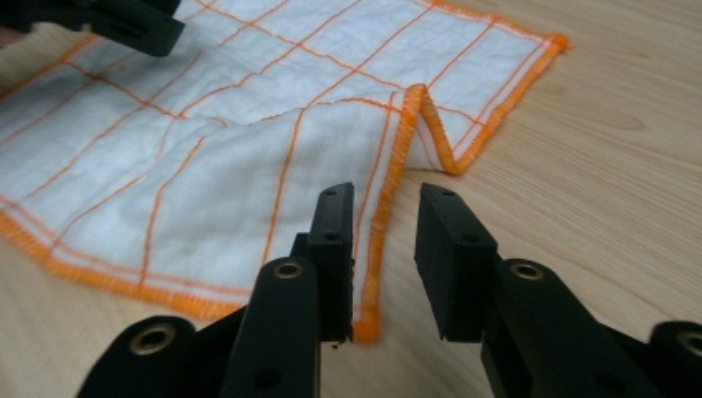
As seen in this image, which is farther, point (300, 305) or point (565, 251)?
point (565, 251)

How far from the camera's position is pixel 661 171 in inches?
6.75

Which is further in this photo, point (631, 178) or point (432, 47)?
point (432, 47)

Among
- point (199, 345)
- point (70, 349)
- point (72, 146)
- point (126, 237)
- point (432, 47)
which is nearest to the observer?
point (199, 345)

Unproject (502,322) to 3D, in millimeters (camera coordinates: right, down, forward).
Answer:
(29, 24, 69)

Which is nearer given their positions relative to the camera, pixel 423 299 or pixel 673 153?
pixel 423 299

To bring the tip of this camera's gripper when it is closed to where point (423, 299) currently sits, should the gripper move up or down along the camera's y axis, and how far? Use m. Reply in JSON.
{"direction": "down", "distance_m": 0.033}

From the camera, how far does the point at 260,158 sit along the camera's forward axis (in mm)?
154

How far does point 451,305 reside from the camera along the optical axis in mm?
78

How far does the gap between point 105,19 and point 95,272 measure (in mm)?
126

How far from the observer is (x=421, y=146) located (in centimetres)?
17.0

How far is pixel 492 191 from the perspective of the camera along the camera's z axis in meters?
0.169

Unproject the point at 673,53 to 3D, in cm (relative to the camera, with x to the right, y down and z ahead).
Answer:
(19.9, -8.9, 22.1)

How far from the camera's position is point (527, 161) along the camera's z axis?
7.00 inches

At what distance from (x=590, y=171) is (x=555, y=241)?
0.047m

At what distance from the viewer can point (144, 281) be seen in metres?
0.149

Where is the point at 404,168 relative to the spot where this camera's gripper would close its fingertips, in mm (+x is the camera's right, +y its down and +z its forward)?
(18, -21, 66)

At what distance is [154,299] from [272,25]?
0.650 feet

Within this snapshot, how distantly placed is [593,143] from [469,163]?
0.067 meters

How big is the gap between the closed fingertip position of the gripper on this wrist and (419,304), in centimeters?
4.8

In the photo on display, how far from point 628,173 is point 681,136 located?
42 mm

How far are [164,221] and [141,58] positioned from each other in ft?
0.480

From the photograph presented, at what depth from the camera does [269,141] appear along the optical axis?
0.156m

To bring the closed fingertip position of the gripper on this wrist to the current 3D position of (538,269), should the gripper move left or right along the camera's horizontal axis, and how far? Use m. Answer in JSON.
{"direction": "right", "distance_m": 0.028}

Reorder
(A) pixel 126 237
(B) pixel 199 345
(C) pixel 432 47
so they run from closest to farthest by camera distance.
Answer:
(B) pixel 199 345 < (A) pixel 126 237 < (C) pixel 432 47

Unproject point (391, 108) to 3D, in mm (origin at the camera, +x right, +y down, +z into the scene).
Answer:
(17, -37, 150)

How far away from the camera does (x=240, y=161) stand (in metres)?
0.153
